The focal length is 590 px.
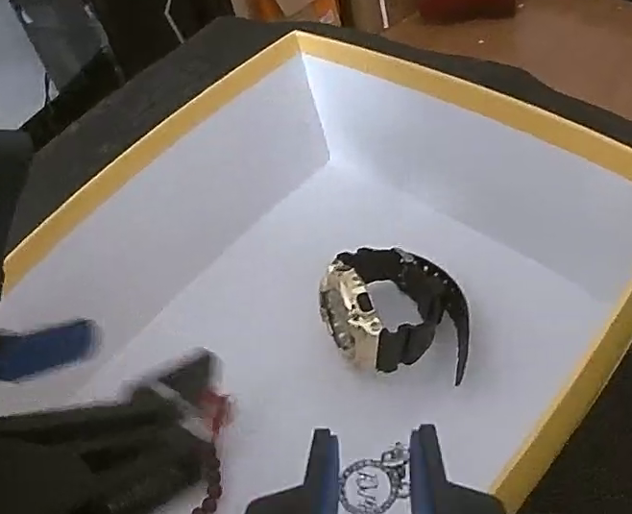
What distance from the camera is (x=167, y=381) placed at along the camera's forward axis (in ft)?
0.65

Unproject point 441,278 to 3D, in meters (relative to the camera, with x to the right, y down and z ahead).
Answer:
(0.066, 0.011, 0.307)

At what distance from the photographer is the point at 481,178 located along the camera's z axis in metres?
0.31

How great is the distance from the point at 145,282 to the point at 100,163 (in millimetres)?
194

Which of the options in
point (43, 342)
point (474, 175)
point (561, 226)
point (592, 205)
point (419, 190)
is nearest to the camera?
point (43, 342)

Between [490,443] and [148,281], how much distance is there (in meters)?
0.21

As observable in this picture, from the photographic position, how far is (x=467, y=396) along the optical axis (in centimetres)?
28.1

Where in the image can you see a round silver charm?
(367, 492)

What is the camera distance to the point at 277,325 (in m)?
0.34

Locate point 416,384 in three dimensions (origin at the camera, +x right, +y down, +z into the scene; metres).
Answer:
(0.051, 0.065, 0.292)

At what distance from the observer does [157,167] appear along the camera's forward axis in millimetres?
315

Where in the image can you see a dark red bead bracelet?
(190, 510)

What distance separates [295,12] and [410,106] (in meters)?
0.97

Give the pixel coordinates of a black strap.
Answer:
(382, 318)

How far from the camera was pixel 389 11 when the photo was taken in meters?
1.35

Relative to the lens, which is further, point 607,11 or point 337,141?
point 607,11

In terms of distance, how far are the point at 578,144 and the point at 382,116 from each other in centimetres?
12.6

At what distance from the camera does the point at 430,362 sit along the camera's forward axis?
298mm

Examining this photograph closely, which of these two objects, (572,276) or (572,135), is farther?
(572,276)

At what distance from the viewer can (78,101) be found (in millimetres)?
1280
